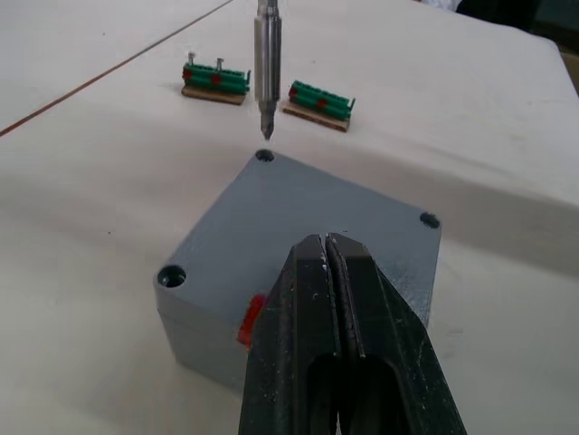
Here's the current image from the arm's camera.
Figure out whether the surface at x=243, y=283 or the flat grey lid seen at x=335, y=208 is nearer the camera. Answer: surface at x=243, y=283
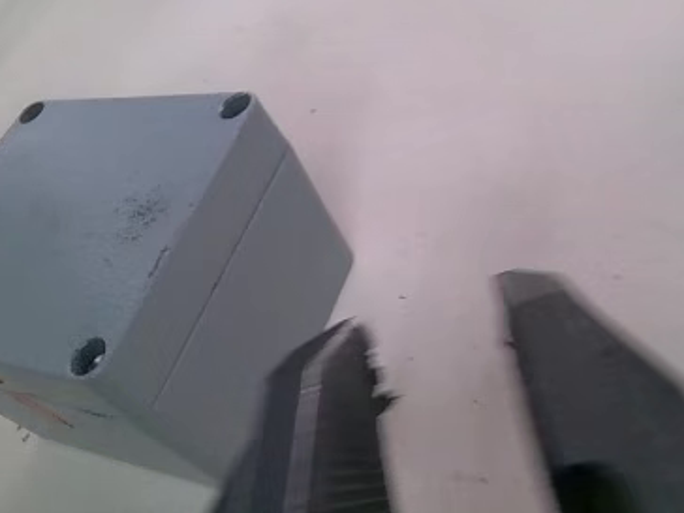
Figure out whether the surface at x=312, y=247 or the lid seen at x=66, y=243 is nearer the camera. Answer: lid seen at x=66, y=243
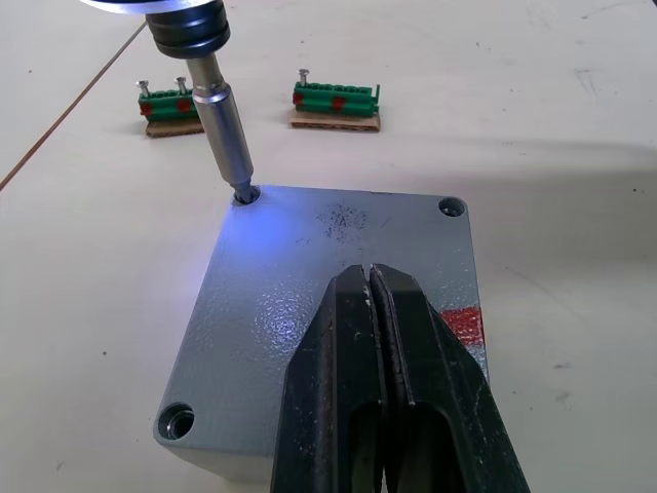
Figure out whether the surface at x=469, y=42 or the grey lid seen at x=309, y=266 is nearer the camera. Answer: grey lid seen at x=309, y=266
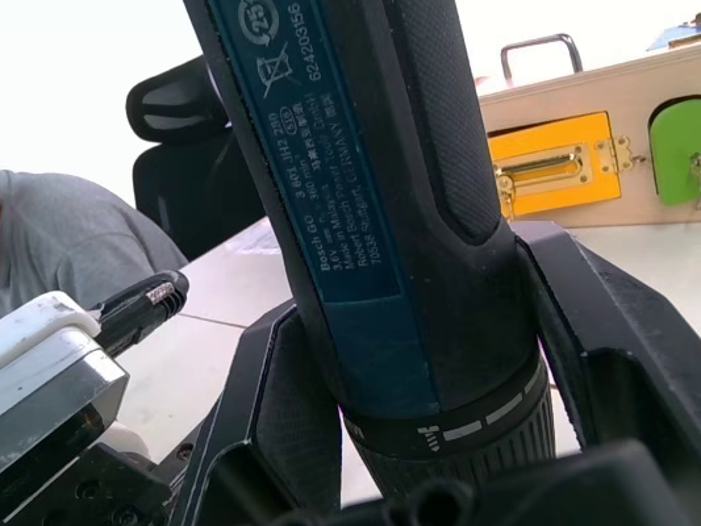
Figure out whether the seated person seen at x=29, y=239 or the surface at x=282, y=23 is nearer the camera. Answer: surface at x=282, y=23
